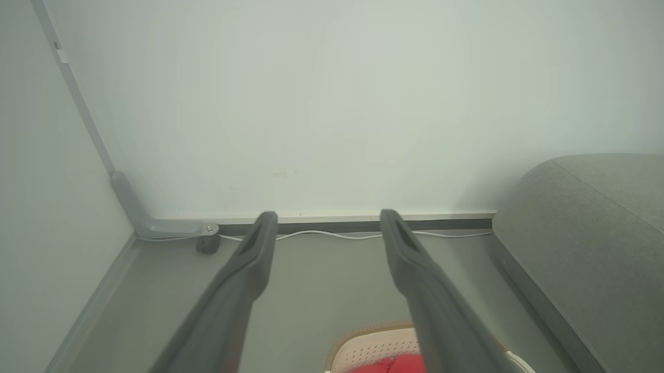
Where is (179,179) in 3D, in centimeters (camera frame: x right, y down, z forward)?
(-38.9, -1.7, 65.8)

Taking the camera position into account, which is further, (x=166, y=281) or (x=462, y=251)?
(x=462, y=251)

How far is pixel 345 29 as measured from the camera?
1.636ft

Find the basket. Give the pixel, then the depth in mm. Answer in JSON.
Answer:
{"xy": [376, 346], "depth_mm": 420}

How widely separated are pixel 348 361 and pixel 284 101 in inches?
20.44

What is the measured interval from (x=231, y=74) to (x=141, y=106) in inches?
8.33

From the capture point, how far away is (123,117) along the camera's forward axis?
1.818 ft

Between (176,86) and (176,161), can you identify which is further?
(176,161)

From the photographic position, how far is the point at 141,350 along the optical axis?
1.614ft

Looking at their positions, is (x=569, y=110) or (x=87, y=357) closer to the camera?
(x=87, y=357)

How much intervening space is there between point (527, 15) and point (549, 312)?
0.613 m

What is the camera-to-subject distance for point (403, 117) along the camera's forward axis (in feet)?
2.005

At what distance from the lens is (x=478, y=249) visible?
771 mm

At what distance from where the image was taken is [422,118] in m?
0.617

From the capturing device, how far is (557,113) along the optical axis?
63.3cm

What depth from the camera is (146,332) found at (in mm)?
523

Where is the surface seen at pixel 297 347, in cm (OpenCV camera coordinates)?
(-7.0, 33.3, 51.1)

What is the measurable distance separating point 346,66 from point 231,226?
1.734 feet
